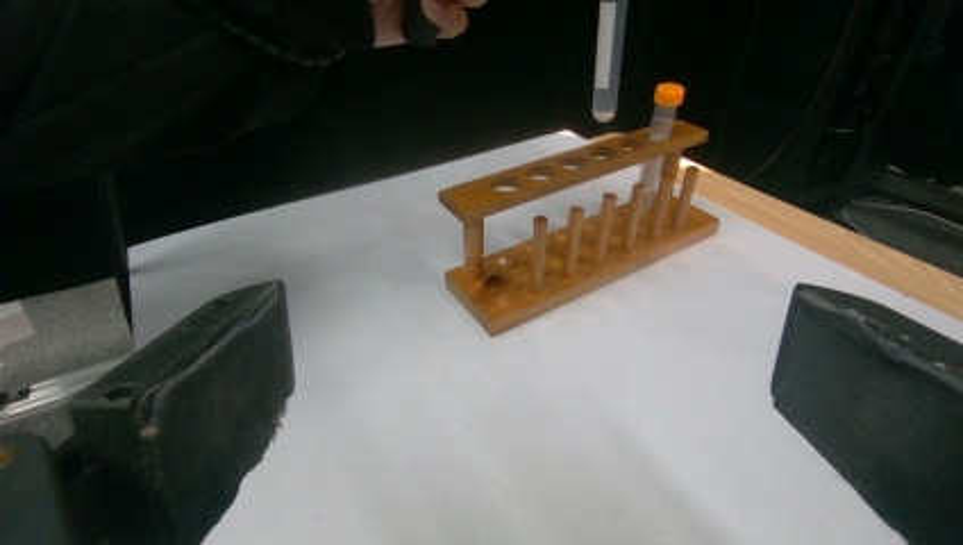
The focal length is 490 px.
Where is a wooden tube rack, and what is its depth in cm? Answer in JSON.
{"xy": [509, 284], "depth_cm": 36.4}
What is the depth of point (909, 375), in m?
0.063
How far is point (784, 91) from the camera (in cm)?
127.3
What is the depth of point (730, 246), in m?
0.420
